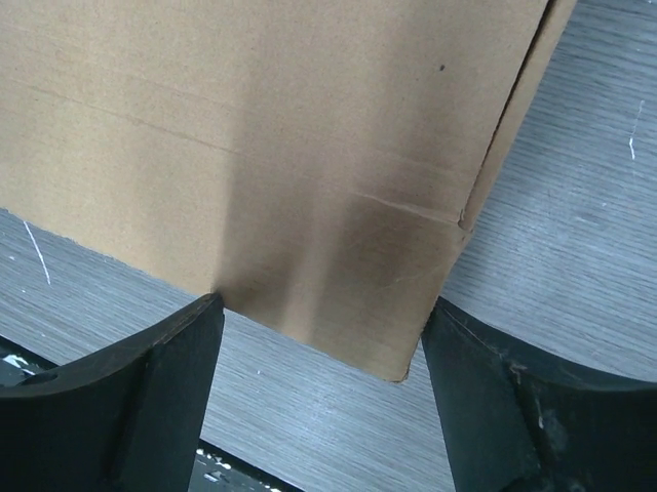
> In this picture, how far from the camera is the cardboard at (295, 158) in mm? Spell it out.
one hundred twenty millimetres
> Which way is the cardboard from the fingertips, left or right, and how far in mm? Spell it out.
left: six millimetres
